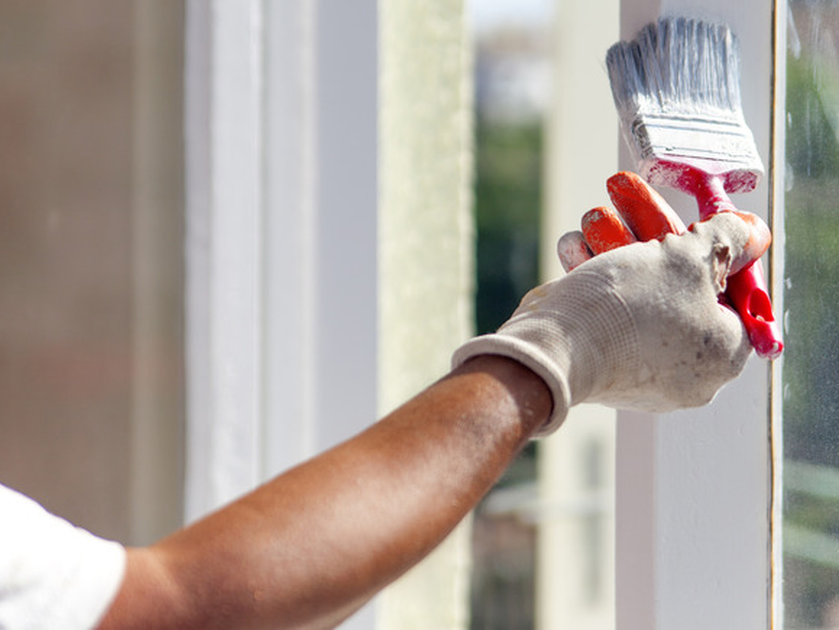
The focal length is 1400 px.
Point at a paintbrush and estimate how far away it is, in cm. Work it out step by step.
Position in the image: (695, 133)
Edge pixels: (654, 23), (773, 357)
Size in the image = √((773 - 654)² + (357 - 23)²) = 355 px
Actual size ≈ 19.2 cm
Distance from the camera = focal length · actual size / size in the image = 1400 · 19.2 / 355 = 75.7 cm
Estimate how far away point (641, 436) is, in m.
0.814
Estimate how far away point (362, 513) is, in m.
0.605
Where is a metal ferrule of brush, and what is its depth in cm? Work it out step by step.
Position in the image: (696, 139)
Edge pixels: (631, 132), (755, 148)
Size in the image = √((755 - 631)² + (148 - 132)²) = 125 px
Actual size ≈ 6.8 cm
Distance from the camera = focal length · actual size / size in the image = 1400 · 6.8 / 125 = 76.2 cm
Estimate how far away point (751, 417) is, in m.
0.815
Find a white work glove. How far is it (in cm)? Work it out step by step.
Position in the image: (635, 323)
Edge pixels: (456, 364), (765, 245)
Size in the image = √((765 - 456)² + (364 - 245)²) = 331 px
Actual size ≈ 16.5 cm
Distance from the camera = focal length · actual size / size in the image = 1400 · 16.5 / 331 = 69.8 cm
